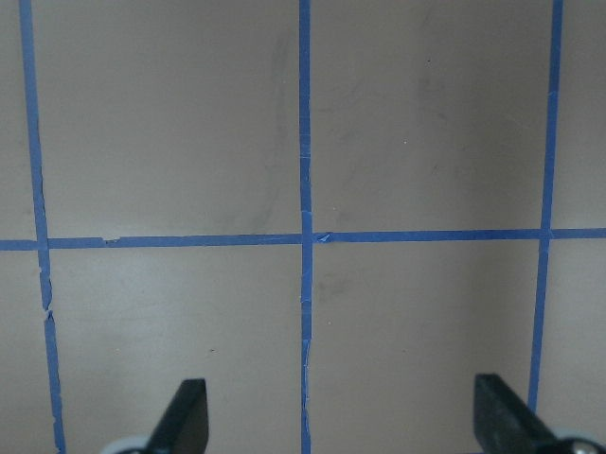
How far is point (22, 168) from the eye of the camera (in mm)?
392

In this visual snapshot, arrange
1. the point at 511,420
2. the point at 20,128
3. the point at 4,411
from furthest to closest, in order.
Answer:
1. the point at 4,411
2. the point at 20,128
3. the point at 511,420

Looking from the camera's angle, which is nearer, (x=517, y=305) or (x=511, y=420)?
(x=511, y=420)

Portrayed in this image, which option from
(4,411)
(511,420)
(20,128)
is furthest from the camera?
(4,411)

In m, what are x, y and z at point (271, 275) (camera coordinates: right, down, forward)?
(-0.032, 0.045, 0.423)

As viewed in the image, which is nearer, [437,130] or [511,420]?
[511,420]

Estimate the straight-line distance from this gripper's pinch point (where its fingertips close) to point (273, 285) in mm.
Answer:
267

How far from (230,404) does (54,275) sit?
0.685 feet

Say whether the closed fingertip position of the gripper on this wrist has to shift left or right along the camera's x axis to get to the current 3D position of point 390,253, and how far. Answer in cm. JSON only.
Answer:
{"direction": "right", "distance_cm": 7.2}

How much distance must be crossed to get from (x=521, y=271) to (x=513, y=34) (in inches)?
8.93

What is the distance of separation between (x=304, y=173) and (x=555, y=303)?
288 millimetres

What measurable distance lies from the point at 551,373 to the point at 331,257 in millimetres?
265

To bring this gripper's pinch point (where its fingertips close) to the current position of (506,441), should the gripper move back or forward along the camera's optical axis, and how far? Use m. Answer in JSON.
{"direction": "back", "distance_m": 0.038}

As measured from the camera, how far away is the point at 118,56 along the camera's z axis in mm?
385

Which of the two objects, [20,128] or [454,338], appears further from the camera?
[454,338]

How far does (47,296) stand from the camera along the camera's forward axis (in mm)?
410

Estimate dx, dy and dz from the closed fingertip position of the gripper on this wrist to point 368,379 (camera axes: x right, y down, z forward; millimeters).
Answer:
(53, 96, 285)

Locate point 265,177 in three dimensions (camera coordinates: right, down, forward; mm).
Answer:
(-36, -48, 409)

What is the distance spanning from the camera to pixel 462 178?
1.383 ft

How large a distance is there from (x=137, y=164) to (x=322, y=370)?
0.872 ft

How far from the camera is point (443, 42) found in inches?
15.81

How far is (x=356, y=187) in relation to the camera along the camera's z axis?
416 mm

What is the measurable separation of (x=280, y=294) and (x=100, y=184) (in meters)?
0.19

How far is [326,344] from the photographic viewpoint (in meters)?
0.44

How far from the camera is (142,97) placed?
39.1 centimetres

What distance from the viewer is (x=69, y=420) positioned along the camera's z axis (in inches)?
16.90

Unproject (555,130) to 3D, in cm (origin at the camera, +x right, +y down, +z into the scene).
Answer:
(24.1, -9.5, 42.0)
